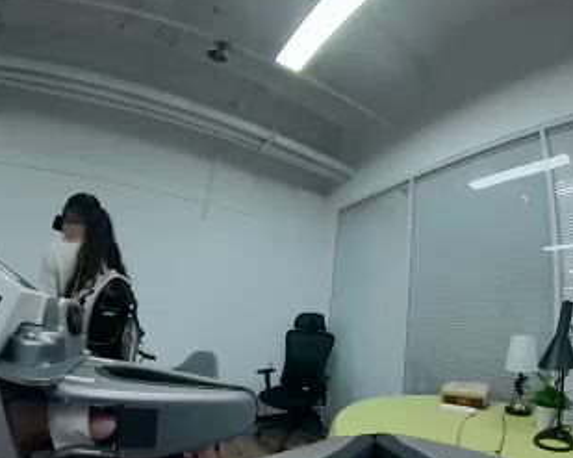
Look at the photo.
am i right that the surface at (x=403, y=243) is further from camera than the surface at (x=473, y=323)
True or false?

true

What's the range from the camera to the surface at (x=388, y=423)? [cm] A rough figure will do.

approx. 85cm

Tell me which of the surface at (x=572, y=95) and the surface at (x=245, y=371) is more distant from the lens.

the surface at (x=245, y=371)

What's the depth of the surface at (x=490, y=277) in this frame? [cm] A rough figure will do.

approx. 138cm

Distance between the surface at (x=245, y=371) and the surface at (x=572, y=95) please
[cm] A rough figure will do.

approx. 345cm

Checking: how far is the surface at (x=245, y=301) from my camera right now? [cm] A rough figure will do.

approx. 273cm

